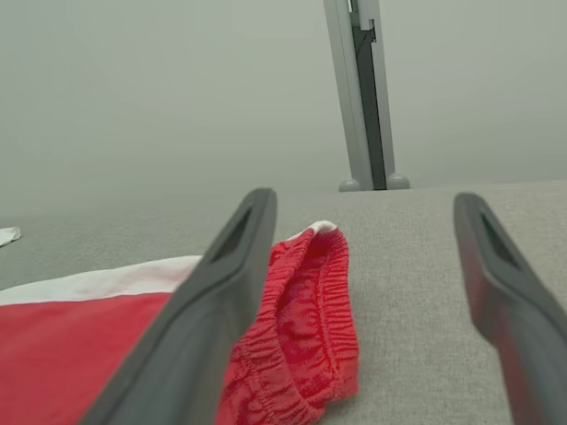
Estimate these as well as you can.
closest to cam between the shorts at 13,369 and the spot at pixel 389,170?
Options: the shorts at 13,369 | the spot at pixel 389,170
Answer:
the shorts at 13,369
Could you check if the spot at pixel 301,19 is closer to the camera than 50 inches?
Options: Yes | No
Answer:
Yes
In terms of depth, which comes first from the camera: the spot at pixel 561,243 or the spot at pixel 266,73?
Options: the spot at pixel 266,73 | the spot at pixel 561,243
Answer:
the spot at pixel 561,243
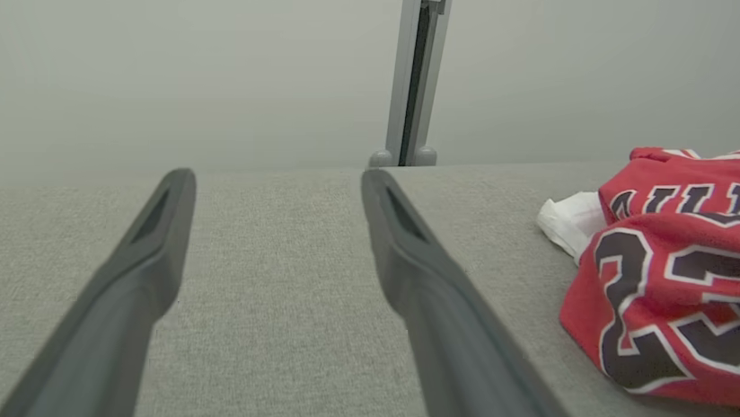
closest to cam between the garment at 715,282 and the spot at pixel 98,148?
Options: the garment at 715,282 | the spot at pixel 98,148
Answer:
the garment at 715,282
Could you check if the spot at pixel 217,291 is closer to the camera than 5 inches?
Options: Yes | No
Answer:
No
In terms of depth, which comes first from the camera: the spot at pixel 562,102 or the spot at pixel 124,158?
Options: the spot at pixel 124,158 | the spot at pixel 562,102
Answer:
the spot at pixel 124,158
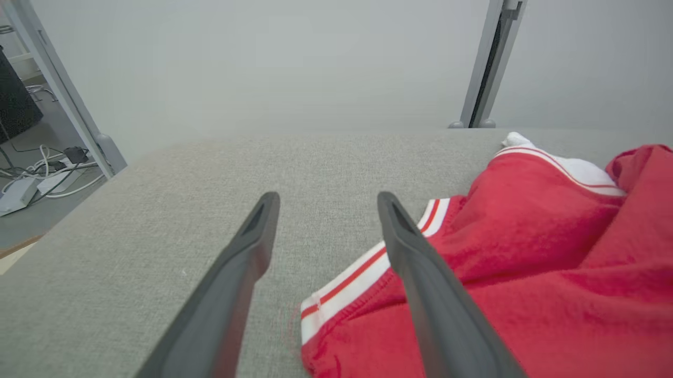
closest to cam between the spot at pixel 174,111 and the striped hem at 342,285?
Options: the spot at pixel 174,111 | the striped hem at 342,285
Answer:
the striped hem at 342,285
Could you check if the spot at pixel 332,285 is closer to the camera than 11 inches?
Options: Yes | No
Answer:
Yes
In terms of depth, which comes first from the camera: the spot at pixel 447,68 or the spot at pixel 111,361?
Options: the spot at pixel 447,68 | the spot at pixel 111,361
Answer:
the spot at pixel 111,361
